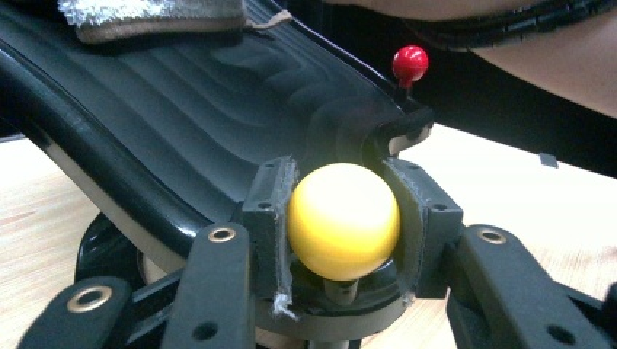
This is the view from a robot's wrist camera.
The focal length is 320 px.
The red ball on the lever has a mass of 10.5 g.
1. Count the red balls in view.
one red ball
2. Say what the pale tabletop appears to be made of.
The pale tabletop appears to be made of wood or a wood-look laminate.
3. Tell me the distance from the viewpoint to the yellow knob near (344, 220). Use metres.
approximately 0.080 metres
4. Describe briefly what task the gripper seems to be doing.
gripping a yellow ball-shaped knob
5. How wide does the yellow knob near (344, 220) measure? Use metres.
approximately 0.032 metres
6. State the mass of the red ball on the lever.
The red ball on the lever has a mass of 10.5 g.
